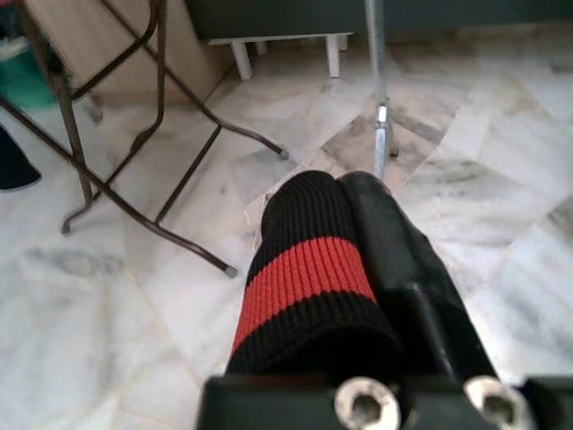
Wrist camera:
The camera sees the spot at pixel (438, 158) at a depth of 104.1 centimetres.
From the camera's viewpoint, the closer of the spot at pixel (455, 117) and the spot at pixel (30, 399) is the spot at pixel (30, 399).
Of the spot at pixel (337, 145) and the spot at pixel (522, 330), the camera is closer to the spot at pixel (522, 330).
